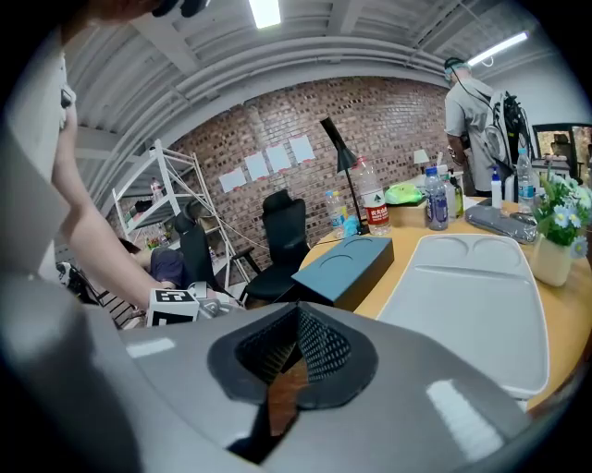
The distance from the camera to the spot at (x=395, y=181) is 160 centimetres.
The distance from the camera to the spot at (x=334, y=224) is 65 centimetres.
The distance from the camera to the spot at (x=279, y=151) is 149 centimetres.
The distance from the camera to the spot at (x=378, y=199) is 48 centimetres.
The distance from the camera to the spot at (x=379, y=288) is 29 centimetres.
